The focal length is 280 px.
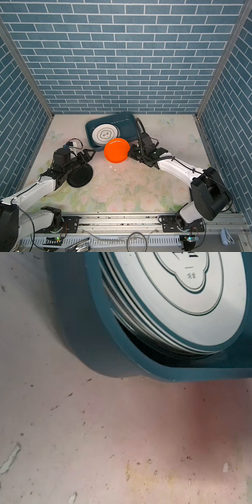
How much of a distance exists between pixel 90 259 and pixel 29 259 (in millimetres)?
82

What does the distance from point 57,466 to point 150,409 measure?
0.085m

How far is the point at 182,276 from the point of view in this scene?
218 mm

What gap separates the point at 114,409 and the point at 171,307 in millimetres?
84

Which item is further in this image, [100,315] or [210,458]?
[210,458]

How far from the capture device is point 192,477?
0.254 metres

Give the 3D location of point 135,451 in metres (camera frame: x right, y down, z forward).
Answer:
(0.010, 0.054, 0.223)

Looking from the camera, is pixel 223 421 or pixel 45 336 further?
pixel 223 421

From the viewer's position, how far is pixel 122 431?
0.220m

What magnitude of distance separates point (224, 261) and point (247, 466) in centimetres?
22.0

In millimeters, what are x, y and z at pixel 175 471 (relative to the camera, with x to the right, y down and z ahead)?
(46, 77, 244)

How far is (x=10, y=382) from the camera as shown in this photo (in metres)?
0.182

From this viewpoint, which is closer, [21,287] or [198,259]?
[21,287]

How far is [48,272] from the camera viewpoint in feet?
0.681

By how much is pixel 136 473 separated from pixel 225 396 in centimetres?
14.7

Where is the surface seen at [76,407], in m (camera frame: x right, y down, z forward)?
(-0.031, 0.019, 0.202)

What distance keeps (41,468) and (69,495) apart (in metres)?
0.025

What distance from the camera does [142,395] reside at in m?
0.236

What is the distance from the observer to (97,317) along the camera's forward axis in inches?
5.48

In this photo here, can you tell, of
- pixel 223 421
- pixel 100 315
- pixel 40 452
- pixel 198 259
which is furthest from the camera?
pixel 223 421

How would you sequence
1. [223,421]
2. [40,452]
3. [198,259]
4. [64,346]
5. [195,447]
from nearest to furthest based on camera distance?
[40,452], [64,346], [198,259], [195,447], [223,421]

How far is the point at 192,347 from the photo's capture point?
8.08 inches

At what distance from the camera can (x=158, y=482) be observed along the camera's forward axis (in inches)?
9.12
